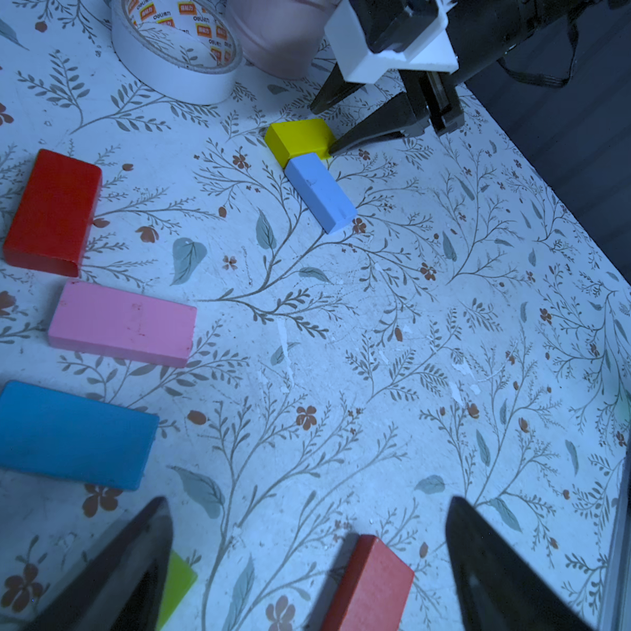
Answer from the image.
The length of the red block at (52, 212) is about six centimetres.
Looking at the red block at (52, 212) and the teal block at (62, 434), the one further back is the red block.
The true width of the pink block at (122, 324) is three centimetres.
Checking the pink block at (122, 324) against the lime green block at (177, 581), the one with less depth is the lime green block.
